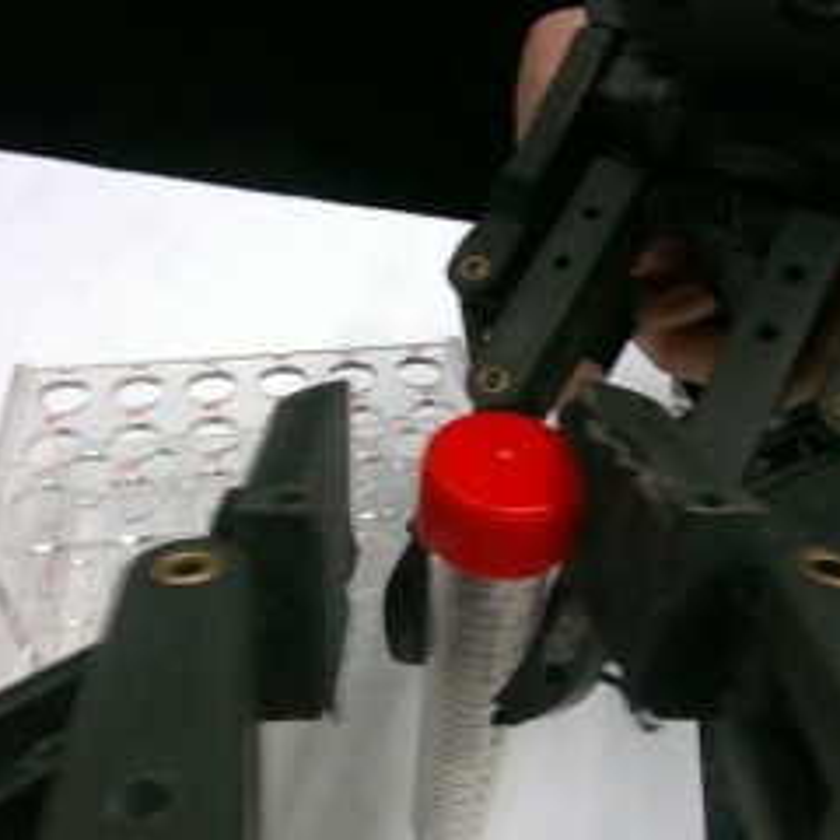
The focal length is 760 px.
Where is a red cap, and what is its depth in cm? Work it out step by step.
Pixel: (502, 481)
Edge pixels: (498, 414), (498, 579)
Size in the image = 579 − 414 = 165 px
Actual size ≈ 2.2 cm
Depth = focal length × actual size / size in the image = 760 × 2.2 / 165 = 10.1 cm
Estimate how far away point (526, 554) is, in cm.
9.3
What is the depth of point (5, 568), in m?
0.21
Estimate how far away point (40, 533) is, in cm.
21.0
